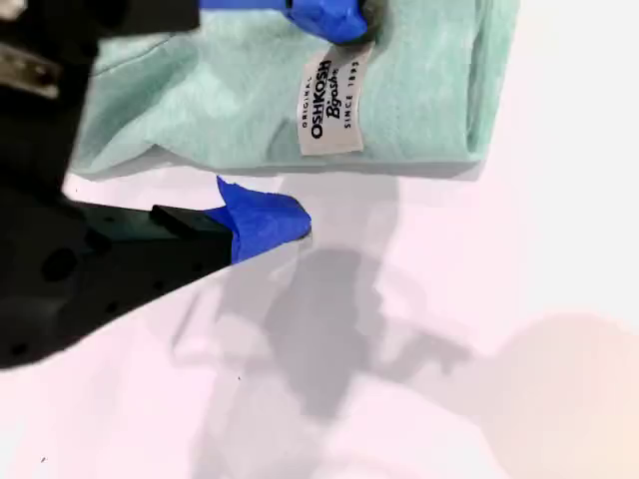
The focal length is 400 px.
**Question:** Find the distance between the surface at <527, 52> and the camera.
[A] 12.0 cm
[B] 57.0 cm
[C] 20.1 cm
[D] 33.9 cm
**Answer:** [A] 12.0 cm

